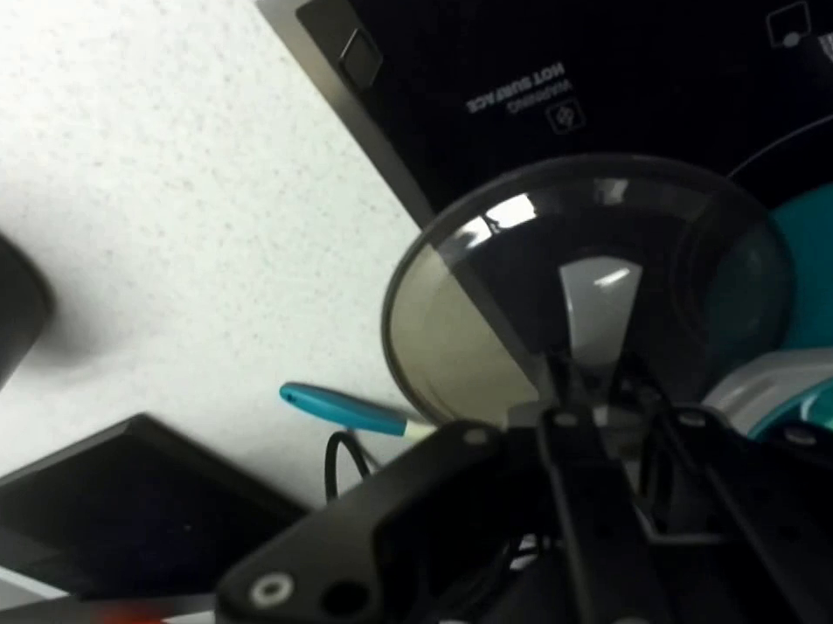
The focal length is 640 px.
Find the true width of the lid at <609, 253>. 59 millimetres
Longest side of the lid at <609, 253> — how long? 110 millimetres
